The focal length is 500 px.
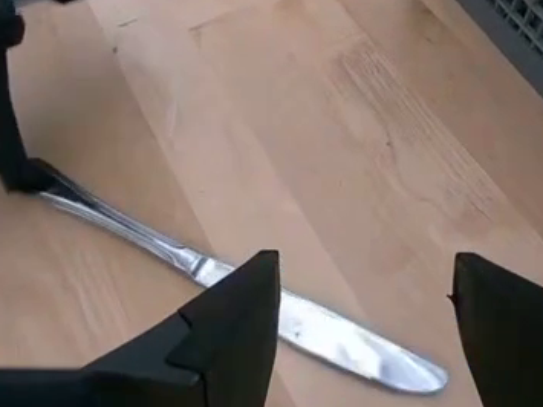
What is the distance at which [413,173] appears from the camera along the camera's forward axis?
0.249 meters

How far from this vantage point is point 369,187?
0.812 ft

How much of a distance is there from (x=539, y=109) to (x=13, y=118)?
27.3cm

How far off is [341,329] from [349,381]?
2.2 centimetres

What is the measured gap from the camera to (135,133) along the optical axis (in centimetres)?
27.5

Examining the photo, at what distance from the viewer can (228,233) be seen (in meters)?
0.243

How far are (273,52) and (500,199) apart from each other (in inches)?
6.12

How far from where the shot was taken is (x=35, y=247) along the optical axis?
25.0 cm

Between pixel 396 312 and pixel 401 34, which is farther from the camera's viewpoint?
pixel 401 34

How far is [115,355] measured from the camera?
0.064 m

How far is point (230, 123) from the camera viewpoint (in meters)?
0.273

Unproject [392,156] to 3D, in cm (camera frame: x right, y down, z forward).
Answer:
(6.4, -2.5, 25.4)

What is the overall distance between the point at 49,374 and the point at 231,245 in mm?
204

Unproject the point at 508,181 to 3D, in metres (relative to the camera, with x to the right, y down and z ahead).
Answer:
(0.122, -0.011, 0.242)

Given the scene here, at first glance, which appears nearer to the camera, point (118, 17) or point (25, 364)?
point (25, 364)

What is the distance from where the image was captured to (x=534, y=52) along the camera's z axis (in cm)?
25.4

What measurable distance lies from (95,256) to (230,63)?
0.433 feet

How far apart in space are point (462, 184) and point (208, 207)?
5.09 inches

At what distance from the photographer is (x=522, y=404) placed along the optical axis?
74 millimetres

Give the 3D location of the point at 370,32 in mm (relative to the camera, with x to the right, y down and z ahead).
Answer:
(62, -106, 295)
